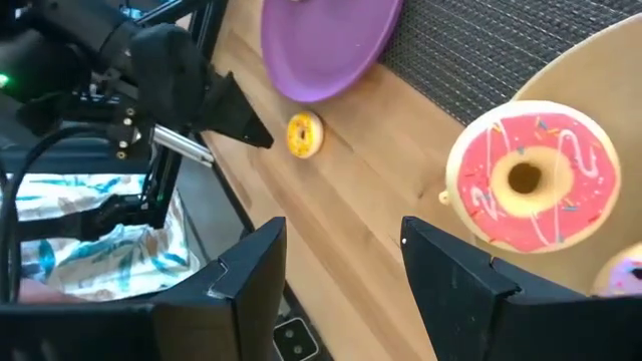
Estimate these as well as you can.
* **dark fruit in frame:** N
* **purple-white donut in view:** Y
